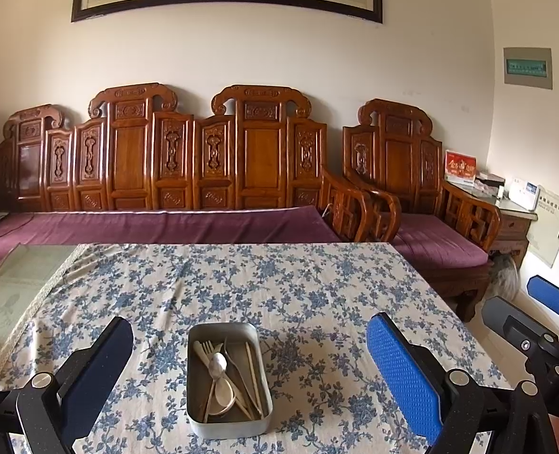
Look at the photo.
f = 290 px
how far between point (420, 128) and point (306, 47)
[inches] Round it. 33 inches.
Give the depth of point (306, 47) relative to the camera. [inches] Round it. 54 inches.
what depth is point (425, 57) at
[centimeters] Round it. 147 centimeters.
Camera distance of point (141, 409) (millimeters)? 360 millimeters.
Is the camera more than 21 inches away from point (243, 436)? No.
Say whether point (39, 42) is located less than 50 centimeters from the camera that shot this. No.
